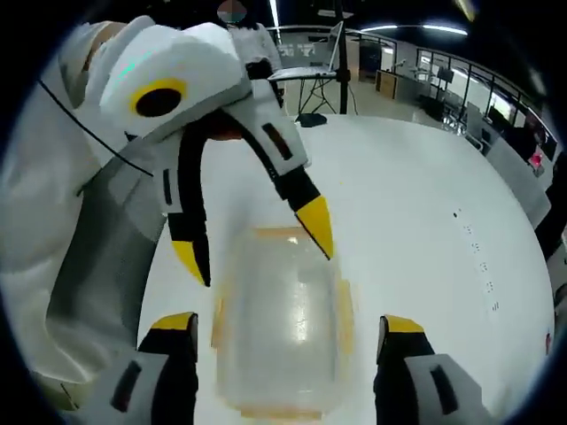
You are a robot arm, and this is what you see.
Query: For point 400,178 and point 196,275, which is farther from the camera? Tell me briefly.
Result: point 400,178
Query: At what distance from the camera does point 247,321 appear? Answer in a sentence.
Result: I'd say 20.7 centimetres.
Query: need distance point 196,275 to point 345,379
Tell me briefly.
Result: approx 19.7 centimetres
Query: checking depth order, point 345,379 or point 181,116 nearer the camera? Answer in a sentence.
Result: It's point 181,116.
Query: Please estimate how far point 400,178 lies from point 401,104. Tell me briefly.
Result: 436.2 centimetres or so.
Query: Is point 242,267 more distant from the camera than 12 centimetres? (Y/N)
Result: Y.
